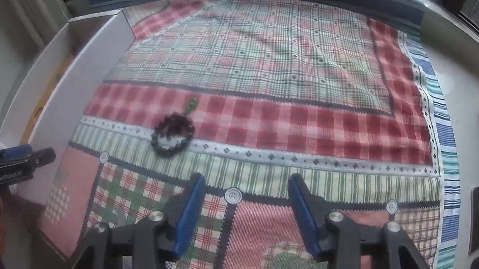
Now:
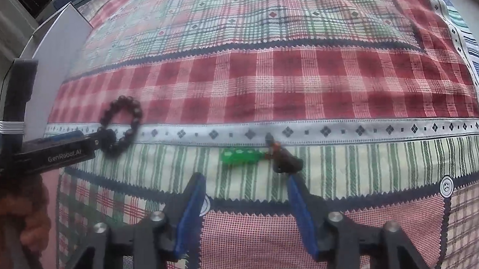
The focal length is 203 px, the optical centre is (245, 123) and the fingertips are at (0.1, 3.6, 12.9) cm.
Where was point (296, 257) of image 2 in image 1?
[291, 234]
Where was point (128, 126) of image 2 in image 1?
[183, 138]
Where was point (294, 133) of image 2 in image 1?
[297, 160]
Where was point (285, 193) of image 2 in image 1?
[288, 193]
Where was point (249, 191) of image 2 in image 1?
[267, 190]
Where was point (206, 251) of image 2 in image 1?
[235, 226]
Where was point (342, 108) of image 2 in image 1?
[327, 149]
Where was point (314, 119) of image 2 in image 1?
[310, 154]
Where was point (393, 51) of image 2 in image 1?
[369, 115]
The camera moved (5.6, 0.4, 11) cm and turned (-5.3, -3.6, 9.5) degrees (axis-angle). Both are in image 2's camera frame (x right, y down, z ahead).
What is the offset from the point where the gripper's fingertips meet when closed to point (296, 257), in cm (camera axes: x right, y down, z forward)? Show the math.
Match in image 1: (291, 234)
Lens distortion: too large to triangulate
Depth ~ 13.0 cm
Right of the camera ~ 4.0 cm
Down from the camera ~ 10.5 cm
From the fingertips = (right, down, depth) - fingertips = (4.0, 10.5, 13.0) - (0.1, 3.6, 12.9) = (3.9, 6.9, 0.1) cm
If I closed now, would that point be between the fingertips? no
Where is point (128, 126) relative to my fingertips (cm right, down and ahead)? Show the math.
Match in image 1: (183, 138)
Lens distortion: too large to triangulate
Depth ~ 20.4 cm
Right of the camera ~ -13.3 cm
Down from the camera ~ 0.4 cm
From the fingertips = (right, down, depth) - fingertips = (-13.3, 0.4, 20.4) - (0.1, 3.6, 12.9) = (-13.4, -3.2, 7.5) cm
If I closed now, would that point be between the fingertips? no
